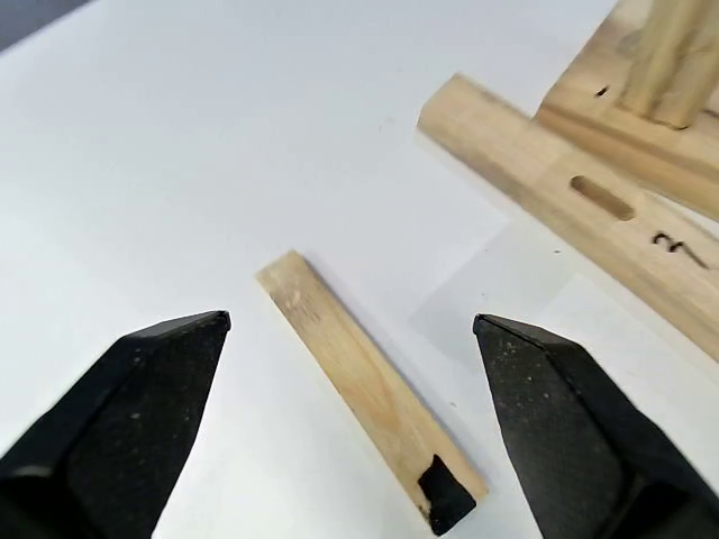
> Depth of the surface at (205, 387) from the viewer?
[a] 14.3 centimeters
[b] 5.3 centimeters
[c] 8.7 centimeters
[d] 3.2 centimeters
c
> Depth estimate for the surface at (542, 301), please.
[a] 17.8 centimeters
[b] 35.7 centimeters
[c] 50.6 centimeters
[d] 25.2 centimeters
a
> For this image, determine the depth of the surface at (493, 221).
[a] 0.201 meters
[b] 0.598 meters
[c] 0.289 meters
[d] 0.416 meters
a
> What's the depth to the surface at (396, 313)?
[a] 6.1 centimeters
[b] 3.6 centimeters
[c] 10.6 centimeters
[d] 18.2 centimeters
d
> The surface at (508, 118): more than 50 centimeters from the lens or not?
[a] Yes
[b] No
b
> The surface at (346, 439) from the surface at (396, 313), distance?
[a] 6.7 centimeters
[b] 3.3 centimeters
a
